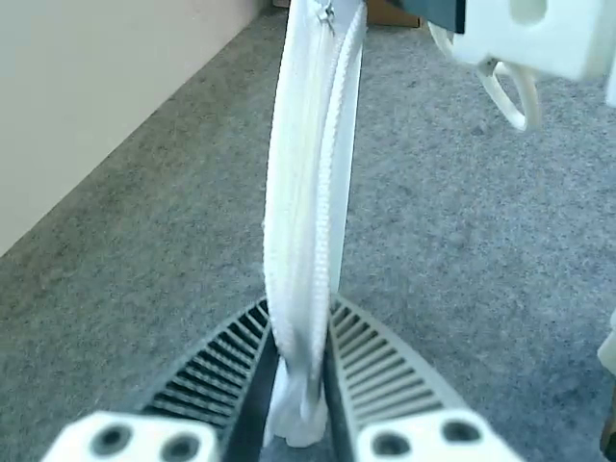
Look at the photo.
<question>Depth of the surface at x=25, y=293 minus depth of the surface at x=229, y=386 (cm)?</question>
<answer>28.5 cm</answer>
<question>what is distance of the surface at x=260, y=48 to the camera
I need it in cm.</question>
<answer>49.0 cm</answer>
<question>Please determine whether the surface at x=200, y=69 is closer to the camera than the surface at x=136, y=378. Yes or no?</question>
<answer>no</answer>
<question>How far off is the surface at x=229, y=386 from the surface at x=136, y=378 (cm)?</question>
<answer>24.2 cm</answer>
